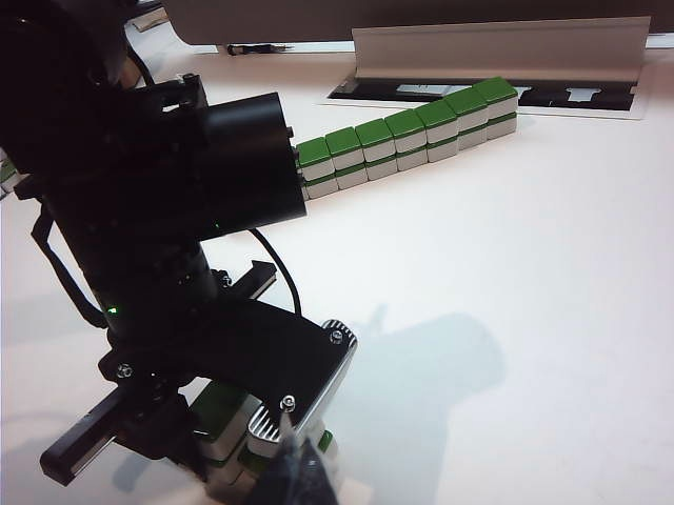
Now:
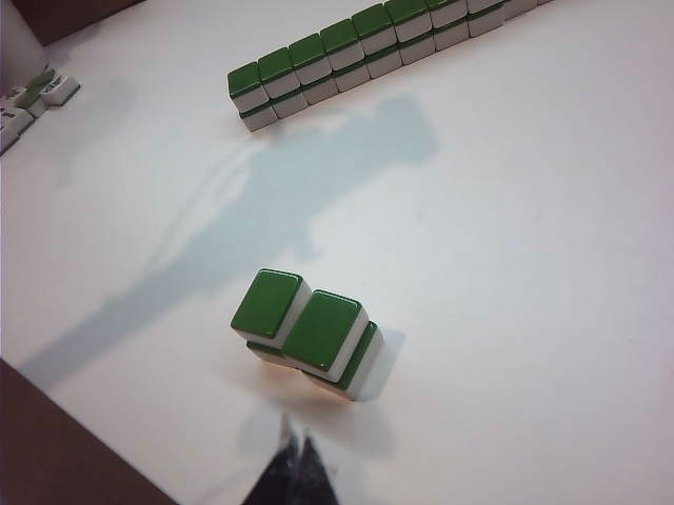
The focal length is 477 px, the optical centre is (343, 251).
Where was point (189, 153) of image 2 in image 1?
hidden
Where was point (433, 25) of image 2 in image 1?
[427, 141]
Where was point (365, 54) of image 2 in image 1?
[366, 160]
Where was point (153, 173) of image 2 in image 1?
hidden
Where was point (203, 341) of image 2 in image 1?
hidden
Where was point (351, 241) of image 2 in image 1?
hidden
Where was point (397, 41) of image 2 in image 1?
[396, 152]
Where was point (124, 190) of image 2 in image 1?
hidden
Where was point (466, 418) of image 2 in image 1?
out of view
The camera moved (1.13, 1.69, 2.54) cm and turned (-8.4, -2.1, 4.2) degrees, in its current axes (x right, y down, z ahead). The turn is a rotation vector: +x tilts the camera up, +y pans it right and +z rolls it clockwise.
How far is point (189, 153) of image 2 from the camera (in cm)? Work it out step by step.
Match in image 1: hidden, so can't triangulate
Depth ≈ 49.9 cm
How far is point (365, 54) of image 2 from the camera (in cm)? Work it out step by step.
Match in image 1: (366, 160)
Lens distortion: small
Without the rotation = (366, 160) rotated by (8.4, 2.1, -4.2) degrees = (375, 82)
Shift in y = 82 − 54 = 28 px
Pixels from centre = 82 − 251 = -169 px
Depth = (focal length × move down − pixels from centre × move ahead) / shift = (477 × 1.69 − (-169) × 2.54) / 28 = (806.13 − (-429.26)) / 28 = 1235.39 / 28 = 44.1 cm
